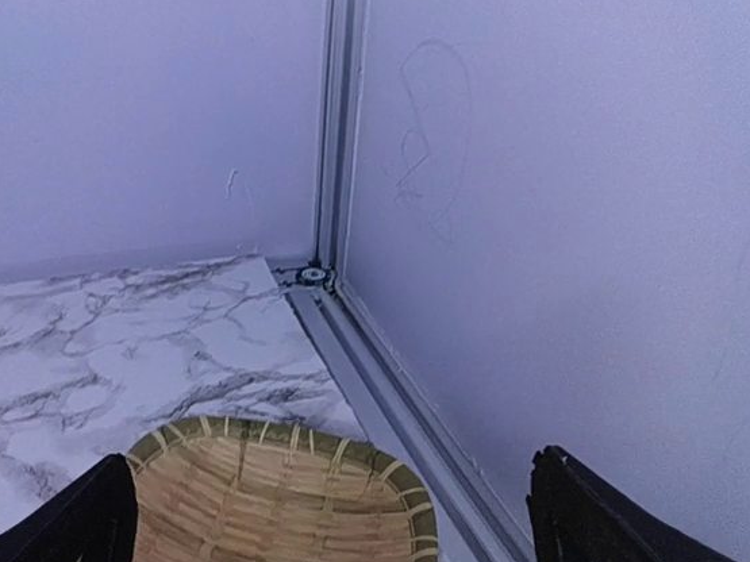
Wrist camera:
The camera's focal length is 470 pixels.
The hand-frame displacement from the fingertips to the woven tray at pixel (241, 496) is 5cm to the left, 13cm down and 8cm forward.
